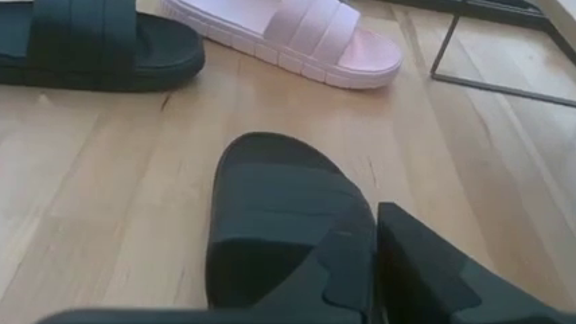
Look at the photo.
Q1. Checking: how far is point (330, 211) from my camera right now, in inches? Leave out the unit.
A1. 8.7

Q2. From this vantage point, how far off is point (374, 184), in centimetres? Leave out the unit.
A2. 32.4

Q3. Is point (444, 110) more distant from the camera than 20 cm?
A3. Yes

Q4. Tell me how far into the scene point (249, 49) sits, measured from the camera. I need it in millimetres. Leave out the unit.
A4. 418

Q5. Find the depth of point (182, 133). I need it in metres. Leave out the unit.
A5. 0.332

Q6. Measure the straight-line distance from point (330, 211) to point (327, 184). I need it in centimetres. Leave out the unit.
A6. 2.3

